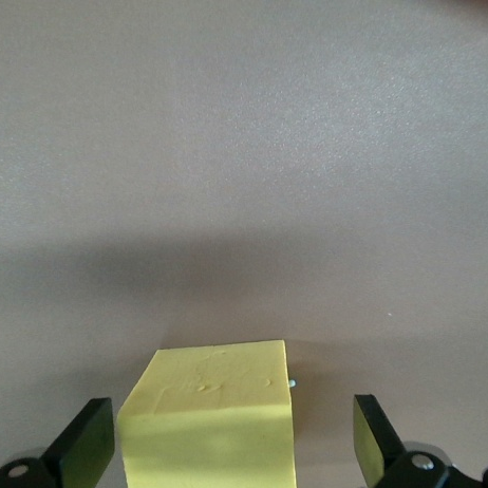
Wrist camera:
The separation between the fingertips and the yellow block at (205, 421) measures 27 mm.
